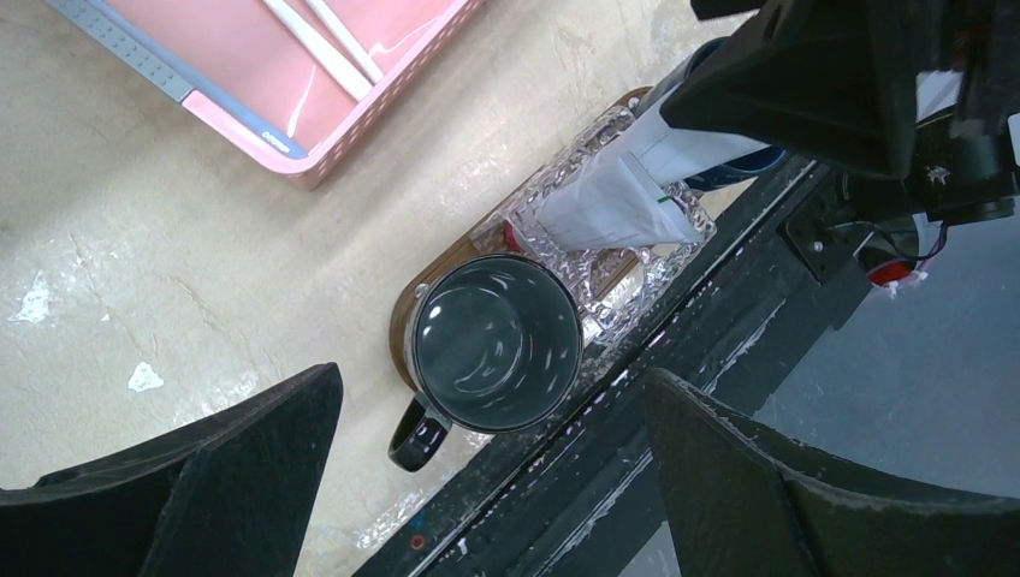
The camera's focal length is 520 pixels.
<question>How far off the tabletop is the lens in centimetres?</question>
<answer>36.5 centimeters</answer>
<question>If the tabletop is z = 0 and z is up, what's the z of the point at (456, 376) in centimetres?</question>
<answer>3.5 centimeters</answer>
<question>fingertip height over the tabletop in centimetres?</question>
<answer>22.0 centimeters</answer>
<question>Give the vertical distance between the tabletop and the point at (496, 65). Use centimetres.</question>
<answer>0.0 centimeters</answer>
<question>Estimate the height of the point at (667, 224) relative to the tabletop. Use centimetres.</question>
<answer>18.0 centimeters</answer>
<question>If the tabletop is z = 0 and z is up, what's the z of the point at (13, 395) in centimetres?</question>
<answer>0.0 centimeters</answer>
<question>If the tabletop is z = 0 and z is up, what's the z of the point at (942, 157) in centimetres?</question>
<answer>11.2 centimeters</answer>
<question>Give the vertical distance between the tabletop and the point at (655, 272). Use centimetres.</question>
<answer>10.2 centimeters</answer>
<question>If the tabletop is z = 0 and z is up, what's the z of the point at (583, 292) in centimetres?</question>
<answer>10.5 centimeters</answer>
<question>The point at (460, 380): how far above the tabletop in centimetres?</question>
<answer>3.6 centimeters</answer>
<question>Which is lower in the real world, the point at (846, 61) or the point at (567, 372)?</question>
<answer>The point at (567, 372)</answer>
